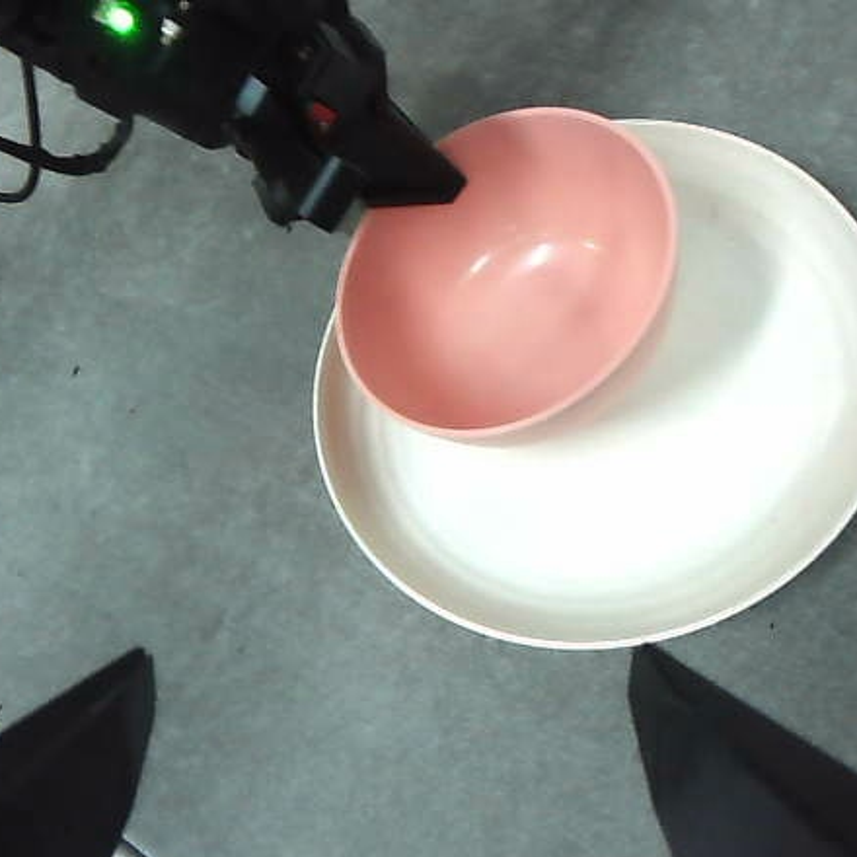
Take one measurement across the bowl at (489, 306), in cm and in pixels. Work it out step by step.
Real span: about 11.9 cm
Edge pixels: (378, 401), (642, 144)
Span in pixels = sqrt((642 - 378)^2 + (401 - 144)^2) = 368 px
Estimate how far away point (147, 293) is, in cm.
42.2
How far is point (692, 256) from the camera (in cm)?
33.4
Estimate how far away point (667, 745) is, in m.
0.11
